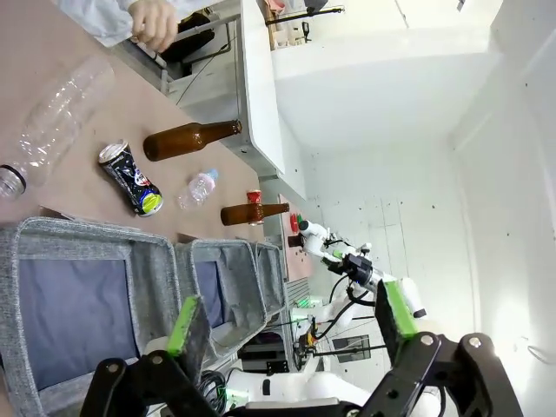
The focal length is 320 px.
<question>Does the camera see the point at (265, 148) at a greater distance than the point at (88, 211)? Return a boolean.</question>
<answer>true</answer>
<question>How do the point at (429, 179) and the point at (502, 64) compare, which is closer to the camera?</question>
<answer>the point at (502, 64)</answer>
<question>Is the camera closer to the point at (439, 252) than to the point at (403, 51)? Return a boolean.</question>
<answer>false</answer>
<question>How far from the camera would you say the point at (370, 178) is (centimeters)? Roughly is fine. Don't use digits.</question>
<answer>three hundred fifty-eight centimetres</answer>
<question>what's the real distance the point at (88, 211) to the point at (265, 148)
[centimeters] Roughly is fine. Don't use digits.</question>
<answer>one hundred eighteen centimetres</answer>
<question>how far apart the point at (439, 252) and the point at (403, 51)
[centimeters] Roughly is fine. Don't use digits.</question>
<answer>two hundred thirty-one centimetres</answer>
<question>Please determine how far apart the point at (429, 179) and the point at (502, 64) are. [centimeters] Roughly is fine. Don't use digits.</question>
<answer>one hundred eighty-two centimetres</answer>
